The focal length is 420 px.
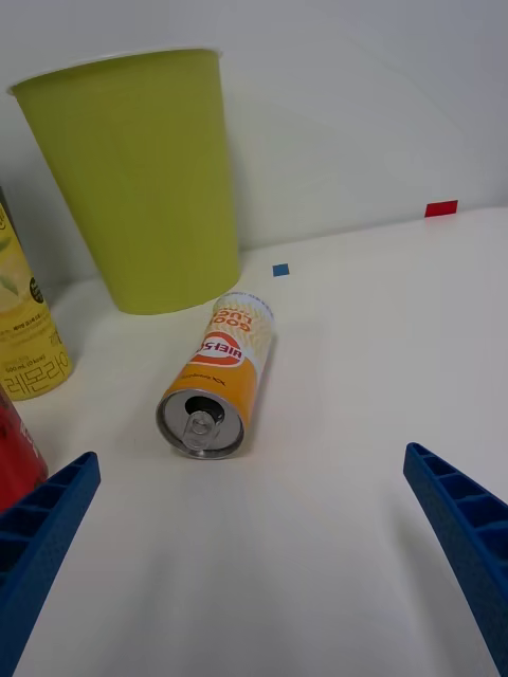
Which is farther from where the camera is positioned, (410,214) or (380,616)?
(410,214)

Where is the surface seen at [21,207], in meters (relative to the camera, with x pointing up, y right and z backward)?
(0.177, -0.310, -0.552)

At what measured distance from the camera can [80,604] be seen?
0.596 feet

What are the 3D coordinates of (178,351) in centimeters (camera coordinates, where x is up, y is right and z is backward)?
(-1.1, -6.6, -36.9)

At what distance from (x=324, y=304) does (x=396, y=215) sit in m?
0.27

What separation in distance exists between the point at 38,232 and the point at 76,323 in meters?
0.19

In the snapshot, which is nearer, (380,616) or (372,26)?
(380,616)

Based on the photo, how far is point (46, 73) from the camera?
1.071 feet

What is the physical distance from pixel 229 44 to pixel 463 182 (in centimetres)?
35.3

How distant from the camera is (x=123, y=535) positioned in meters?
0.21

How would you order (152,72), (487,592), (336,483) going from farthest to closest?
(152,72)
(336,483)
(487,592)

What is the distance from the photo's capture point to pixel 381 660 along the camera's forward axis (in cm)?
14.5

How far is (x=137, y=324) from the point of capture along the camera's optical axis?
43.6cm

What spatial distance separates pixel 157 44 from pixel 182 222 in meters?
0.24

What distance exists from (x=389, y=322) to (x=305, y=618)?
0.24m

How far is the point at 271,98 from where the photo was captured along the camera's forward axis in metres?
0.51

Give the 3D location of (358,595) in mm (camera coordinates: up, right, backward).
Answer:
(-103, 43, -166)

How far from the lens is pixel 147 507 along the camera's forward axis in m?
0.22

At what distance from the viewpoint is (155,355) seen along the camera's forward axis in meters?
0.37

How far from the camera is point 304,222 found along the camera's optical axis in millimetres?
586

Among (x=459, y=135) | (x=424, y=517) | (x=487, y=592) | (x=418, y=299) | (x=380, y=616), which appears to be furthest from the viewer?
(x=459, y=135)

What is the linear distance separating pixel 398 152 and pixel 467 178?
10.7 centimetres

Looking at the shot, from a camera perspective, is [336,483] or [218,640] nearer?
[218,640]
